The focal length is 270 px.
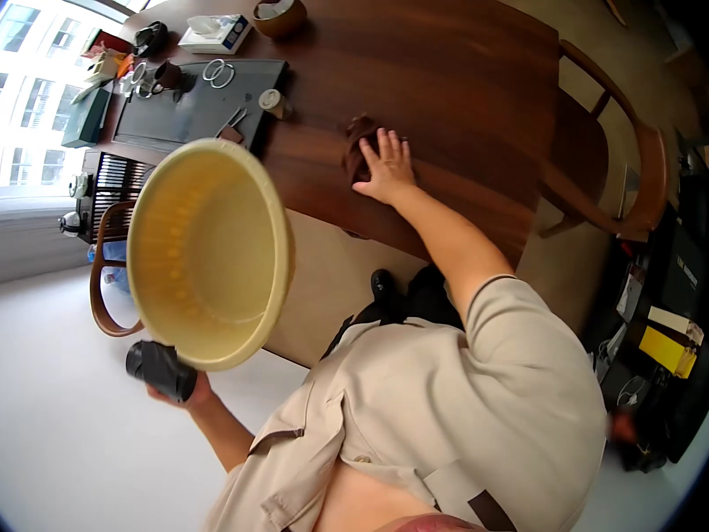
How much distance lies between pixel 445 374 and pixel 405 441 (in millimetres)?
68

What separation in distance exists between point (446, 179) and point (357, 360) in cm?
40.2

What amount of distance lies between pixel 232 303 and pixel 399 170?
1.394 feet

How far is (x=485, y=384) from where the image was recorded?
17.6 cm

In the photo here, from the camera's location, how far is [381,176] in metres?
0.51

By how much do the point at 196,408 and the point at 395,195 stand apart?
51.1cm

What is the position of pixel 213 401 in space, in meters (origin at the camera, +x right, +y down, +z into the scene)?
(-0.233, 0.229, 0.372)

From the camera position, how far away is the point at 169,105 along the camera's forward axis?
62.7 centimetres

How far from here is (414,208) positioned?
17.55 inches

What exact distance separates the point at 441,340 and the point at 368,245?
1.16 metres

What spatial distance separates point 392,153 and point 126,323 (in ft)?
4.66

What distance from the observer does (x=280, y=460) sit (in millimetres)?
213

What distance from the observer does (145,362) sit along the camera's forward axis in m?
0.28

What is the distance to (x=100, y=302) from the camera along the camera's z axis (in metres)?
0.98

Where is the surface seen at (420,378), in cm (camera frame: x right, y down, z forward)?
(6.0, 10.0, 22.6)

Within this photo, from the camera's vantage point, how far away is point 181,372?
0.997 feet

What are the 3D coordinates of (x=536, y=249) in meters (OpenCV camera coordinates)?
(0.932, -0.078, 1.167)

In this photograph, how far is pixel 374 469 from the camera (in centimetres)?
15.2
